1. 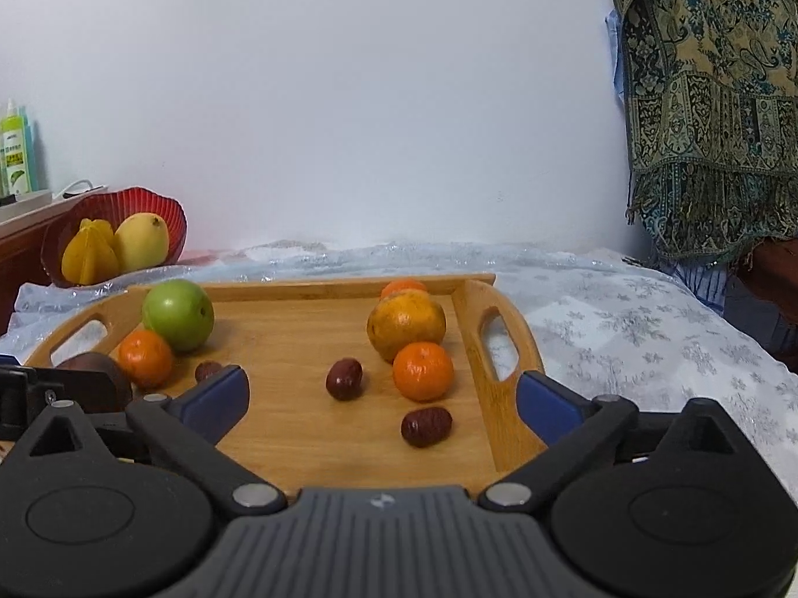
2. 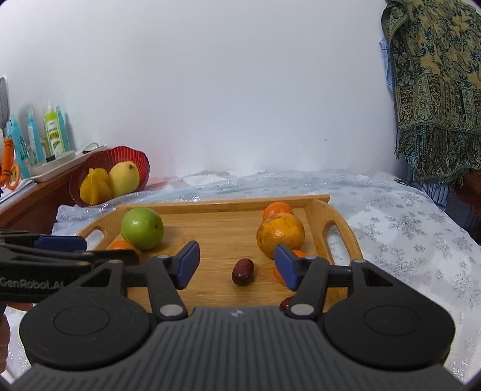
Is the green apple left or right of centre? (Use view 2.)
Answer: Left.
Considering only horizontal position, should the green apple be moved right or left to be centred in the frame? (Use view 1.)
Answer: Right.
